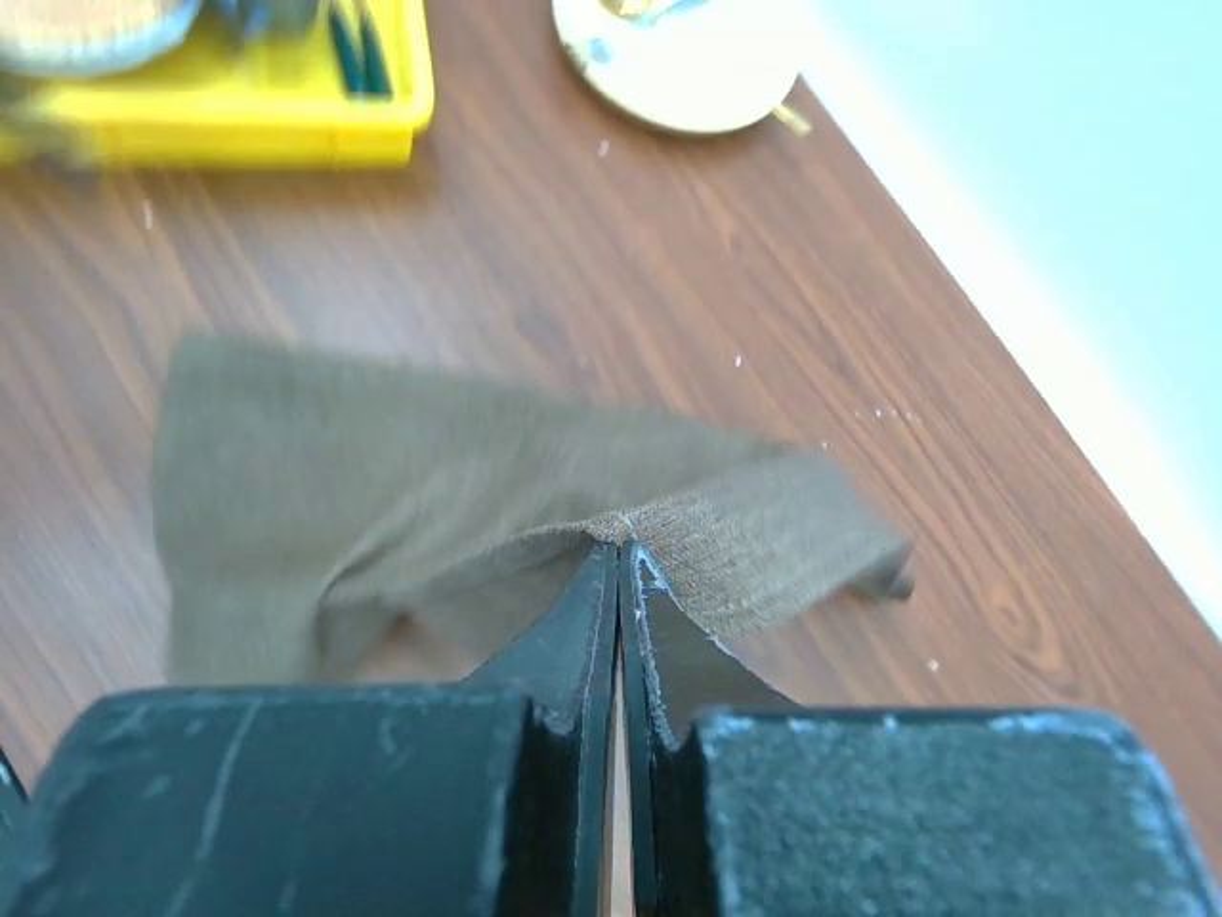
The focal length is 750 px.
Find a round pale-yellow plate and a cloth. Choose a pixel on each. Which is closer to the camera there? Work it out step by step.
Round pale-yellow plate: at (690, 65), depth ≈ 59.8 cm
Cloth: at (337, 495), depth ≈ 44.7 cm
Compare the depths: 44.7 < 59.8
Closer: cloth
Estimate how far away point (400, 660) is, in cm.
43.3
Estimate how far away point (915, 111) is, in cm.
60.2
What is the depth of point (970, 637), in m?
0.532
